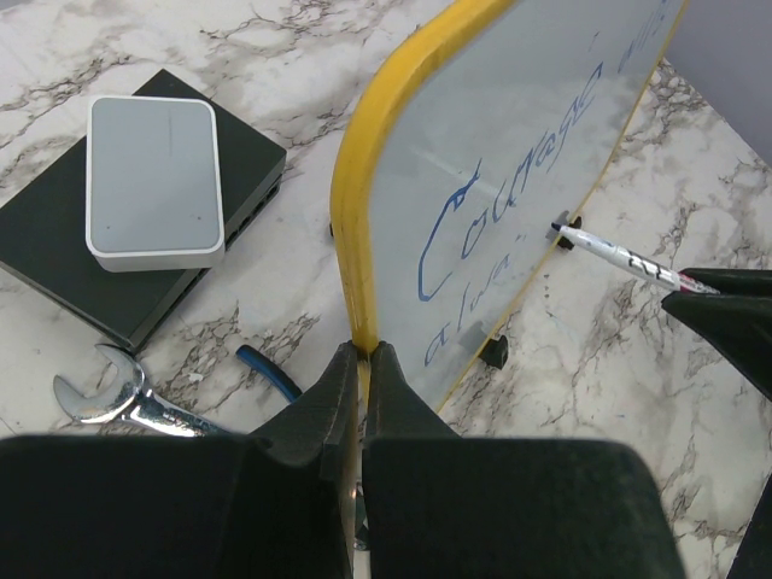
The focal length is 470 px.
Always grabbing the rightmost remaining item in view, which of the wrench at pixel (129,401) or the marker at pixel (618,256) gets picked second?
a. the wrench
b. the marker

a.

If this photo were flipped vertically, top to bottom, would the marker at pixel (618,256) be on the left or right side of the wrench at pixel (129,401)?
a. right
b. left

a.

